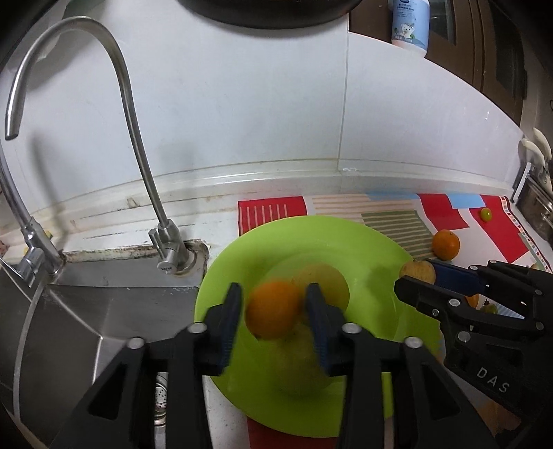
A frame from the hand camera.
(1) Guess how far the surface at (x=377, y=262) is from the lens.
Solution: around 202 mm
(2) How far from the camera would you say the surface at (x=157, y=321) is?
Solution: around 189 mm
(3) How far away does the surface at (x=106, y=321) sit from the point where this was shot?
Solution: around 179 mm
